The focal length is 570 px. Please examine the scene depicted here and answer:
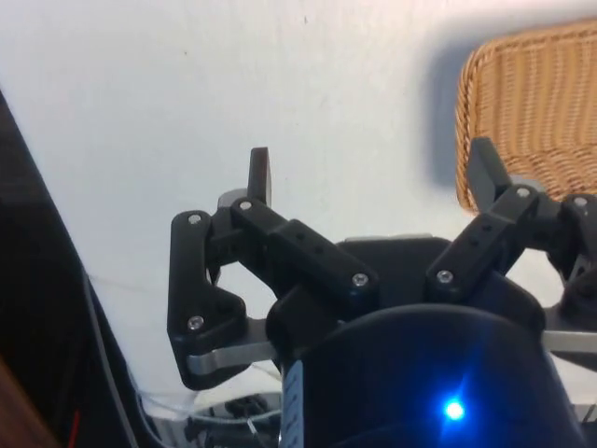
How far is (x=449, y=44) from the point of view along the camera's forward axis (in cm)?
53.2

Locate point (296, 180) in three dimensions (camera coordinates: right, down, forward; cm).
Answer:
(-0.5, -5.9, 63.0)

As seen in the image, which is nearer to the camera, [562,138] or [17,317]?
[562,138]

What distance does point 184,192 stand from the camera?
63.4cm

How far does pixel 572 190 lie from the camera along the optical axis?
1.940 feet

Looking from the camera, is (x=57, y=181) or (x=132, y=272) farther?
(x=132, y=272)

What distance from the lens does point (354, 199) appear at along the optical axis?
654mm

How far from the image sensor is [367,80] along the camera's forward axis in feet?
1.810

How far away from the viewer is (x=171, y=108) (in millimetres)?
562

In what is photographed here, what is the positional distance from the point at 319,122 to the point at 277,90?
0.057 m

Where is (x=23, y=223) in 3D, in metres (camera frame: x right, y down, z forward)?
(-0.759, -0.029, 1.571)

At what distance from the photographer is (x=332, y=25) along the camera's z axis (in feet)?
1.683

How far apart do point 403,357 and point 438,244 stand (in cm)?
4.8

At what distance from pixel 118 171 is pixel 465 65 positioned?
366mm

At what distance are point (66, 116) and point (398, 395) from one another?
0.540 m

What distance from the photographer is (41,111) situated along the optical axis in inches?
21.94

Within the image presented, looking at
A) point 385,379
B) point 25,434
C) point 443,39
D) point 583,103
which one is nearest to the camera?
point 385,379

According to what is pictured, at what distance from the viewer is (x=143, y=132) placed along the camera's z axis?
1.898 ft

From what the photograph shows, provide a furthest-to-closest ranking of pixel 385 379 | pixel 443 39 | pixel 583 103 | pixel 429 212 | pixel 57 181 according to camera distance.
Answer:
pixel 429 212, pixel 57 181, pixel 583 103, pixel 443 39, pixel 385 379

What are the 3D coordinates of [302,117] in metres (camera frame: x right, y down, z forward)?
(0.002, -0.119, 0.575)

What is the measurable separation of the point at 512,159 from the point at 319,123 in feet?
0.694

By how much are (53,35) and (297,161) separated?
25.9 centimetres
